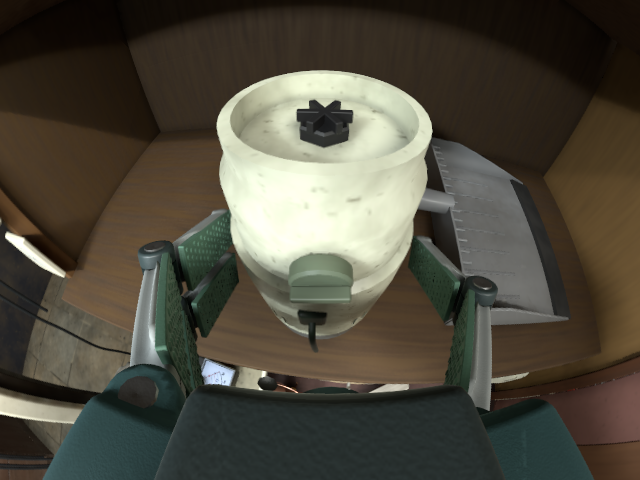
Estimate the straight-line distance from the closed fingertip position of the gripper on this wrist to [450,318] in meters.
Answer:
0.141

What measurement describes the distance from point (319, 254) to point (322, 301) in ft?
0.055

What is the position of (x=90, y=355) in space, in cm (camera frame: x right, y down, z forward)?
(-119.6, 60.2, 85.3)

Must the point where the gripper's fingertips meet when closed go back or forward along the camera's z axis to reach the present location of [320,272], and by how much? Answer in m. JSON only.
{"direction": "back", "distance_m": 0.092}

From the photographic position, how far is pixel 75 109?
204 millimetres

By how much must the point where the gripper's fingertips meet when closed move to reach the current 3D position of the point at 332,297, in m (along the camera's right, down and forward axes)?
(0.002, 0.008, -0.088)

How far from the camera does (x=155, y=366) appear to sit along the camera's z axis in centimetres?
4.6

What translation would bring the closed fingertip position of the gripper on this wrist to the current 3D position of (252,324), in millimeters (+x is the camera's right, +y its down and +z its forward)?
(-65, 68, 51)

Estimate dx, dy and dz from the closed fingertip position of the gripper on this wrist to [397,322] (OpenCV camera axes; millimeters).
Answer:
(72, 67, 53)

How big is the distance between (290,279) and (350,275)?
0.069 feet

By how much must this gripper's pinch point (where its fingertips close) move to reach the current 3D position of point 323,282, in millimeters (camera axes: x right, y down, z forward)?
(-1, 3, -87)

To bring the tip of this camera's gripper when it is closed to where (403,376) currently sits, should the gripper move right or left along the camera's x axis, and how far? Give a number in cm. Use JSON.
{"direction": "right", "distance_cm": 7.3}

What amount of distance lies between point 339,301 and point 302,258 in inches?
0.78

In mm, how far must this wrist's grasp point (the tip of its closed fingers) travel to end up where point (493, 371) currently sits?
213

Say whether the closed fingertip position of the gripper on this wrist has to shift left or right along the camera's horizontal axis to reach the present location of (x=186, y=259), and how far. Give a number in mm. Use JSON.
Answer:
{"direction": "left", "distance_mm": 68}

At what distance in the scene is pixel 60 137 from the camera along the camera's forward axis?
193mm

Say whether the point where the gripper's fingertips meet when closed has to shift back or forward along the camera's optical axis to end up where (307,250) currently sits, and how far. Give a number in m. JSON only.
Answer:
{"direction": "back", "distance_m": 0.087}

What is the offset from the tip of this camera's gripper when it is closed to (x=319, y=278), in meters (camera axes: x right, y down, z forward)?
(-0.002, 0.001, -0.090)

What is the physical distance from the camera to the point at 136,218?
295 millimetres

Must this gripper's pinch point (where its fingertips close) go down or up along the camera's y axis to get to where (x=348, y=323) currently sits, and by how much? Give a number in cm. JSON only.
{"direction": "down", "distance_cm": 4.7}
